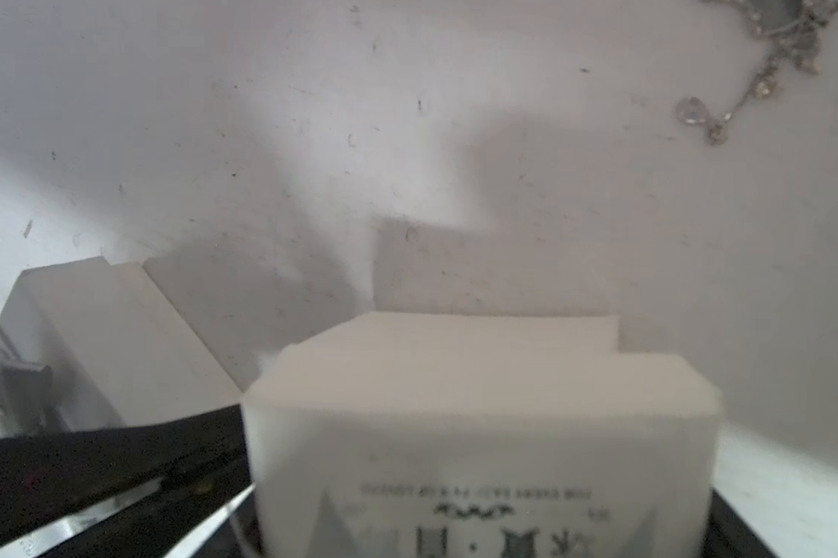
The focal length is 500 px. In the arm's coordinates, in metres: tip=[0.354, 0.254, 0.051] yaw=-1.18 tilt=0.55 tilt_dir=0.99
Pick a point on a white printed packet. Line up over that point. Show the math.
White printed packet: at (479, 429)
Spot straight below the gripper: (486, 491)
Offset right in the picture ≈ 0.007 m
Offset up in the picture ≈ 0.021 m
Picture right, in the arm's axes = (cos(yaw), sin(yaw)) = (cos(-1.18), sin(-1.18)) = (0.381, -0.925)
Picture up, in the arm's axes = (-sin(yaw), cos(yaw)) = (0.925, 0.381)
Move = offset right × picture right + offset up × picture up = 0.007 × (0.381, -0.925) + 0.021 × (0.925, 0.381) = (0.022, 0.002) m
Target = tip + move = (0.354, 0.254) + (0.022, 0.002) = (0.376, 0.256) m
Distance to move = √(0.022² + 0.002²) = 0.022 m
Lined up before moving (within 0.02 m)? 0.022 ≥ 0.02, so no
